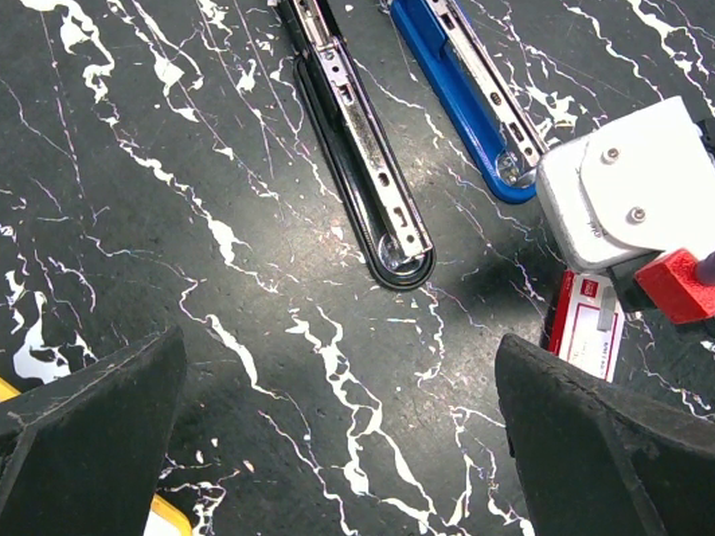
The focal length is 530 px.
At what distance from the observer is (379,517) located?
0.308 m

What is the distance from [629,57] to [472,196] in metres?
0.151

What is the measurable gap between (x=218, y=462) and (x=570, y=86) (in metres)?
0.326

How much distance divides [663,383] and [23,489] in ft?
1.189

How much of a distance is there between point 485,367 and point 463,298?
0.044 meters

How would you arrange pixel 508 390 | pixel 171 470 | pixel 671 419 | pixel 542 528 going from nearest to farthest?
pixel 671 419 < pixel 542 528 < pixel 508 390 < pixel 171 470

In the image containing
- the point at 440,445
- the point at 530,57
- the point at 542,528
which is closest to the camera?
the point at 542,528

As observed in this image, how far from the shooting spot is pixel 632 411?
8.8cm

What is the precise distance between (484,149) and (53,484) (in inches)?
11.91

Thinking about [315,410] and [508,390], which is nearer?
[508,390]

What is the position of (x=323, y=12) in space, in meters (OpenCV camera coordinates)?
(-0.021, -0.151, 0.314)

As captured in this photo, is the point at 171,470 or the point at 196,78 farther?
the point at 196,78

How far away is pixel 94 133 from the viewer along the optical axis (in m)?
0.312

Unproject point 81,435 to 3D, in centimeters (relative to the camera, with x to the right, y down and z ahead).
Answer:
(-4.9, 3.0, 9.0)

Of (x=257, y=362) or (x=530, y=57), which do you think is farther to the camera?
(x=530, y=57)

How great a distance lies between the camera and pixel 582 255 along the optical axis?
16.4 cm

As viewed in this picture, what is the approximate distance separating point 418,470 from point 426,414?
0.110 feet

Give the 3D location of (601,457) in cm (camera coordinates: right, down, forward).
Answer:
(4.0, 3.1, 8.7)

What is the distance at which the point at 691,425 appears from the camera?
0.274 ft

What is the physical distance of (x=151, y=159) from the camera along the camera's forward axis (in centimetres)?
31.5

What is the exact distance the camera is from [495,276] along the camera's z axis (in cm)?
33.3

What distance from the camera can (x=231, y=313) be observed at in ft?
1.018

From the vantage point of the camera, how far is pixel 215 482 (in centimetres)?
29.9
